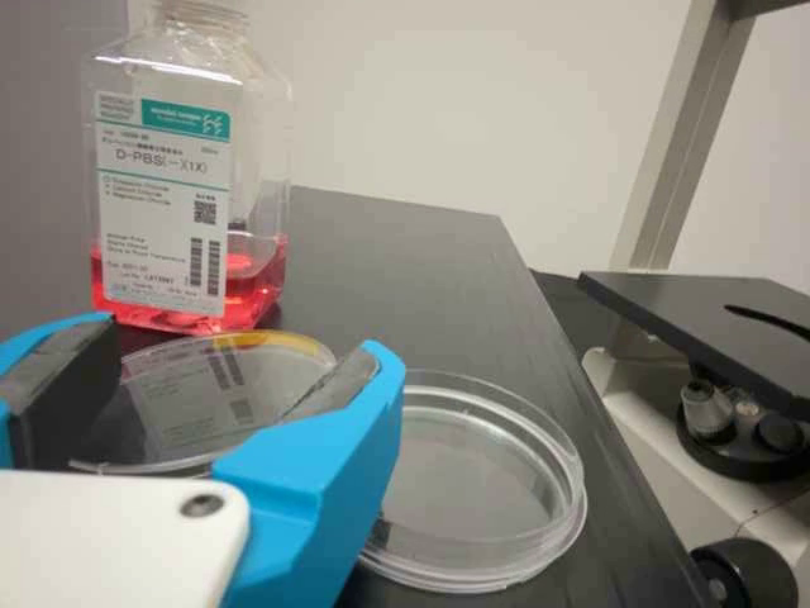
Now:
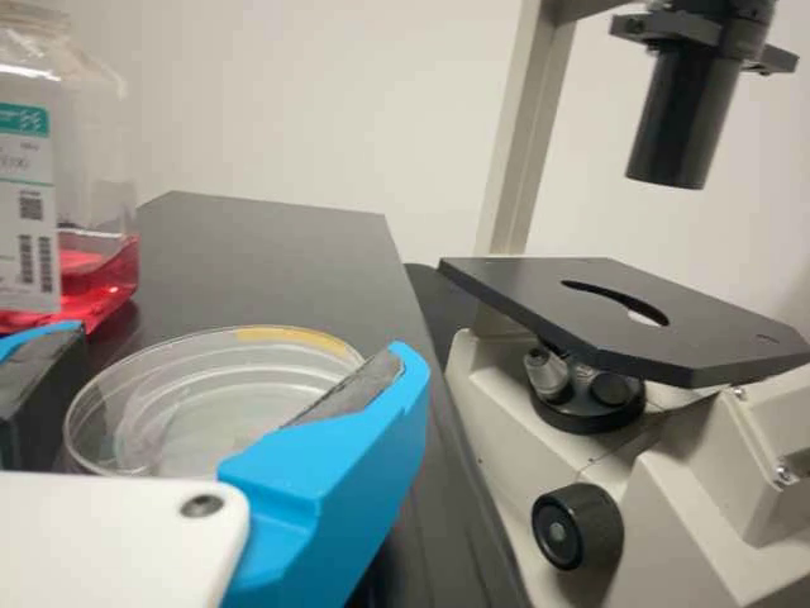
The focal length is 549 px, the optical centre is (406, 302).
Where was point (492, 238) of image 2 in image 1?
[634, 252]
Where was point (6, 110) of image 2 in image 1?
[191, 114]
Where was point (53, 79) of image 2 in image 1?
[236, 82]
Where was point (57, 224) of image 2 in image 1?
[227, 228]
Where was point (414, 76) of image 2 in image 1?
[531, 71]
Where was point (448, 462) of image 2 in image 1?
[637, 520]
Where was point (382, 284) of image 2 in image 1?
[515, 295]
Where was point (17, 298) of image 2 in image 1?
[184, 299]
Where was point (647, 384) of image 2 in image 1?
out of view
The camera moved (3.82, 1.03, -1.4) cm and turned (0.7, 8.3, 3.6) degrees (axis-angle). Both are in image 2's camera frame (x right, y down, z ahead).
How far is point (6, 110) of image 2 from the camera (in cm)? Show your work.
In image 1: (191, 114)
Lens distortion: small
With the camera's turn undone = (191, 114) rotated by (-0.7, -8.3, -3.6) degrees = (82, 125)
Disparity in x = 82 - 6 = 76 px
Pixels from centre = 82 - 406 = -324 px
Depth = (focal length * move right - pixels from centre * move ahead) / disparity = (549 * 3.82 - (-324) * (-1.4)) / 76 = (2097.18 - 453.6) / 76 = 1643.58 / 76 = 21.6 cm
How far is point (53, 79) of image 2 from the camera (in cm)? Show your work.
In image 1: (236, 82)
Lens distortion: small
With the camera's turn undone = (236, 82) rotated by (-0.7, -8.3, -3.6) degrees = (131, 91)
Disparity in x = 131 - 53 = 78 px
Pixels from centre = 131 - 406 = -275 px
Depth = (focal length * move right - pixels from centre * move ahead) / disparity = (549 * 3.82 - (-275) * (-1.4)) / 78 = (2097.18 - 385) / 78 = 1712.18 / 78 = 22.0 cm
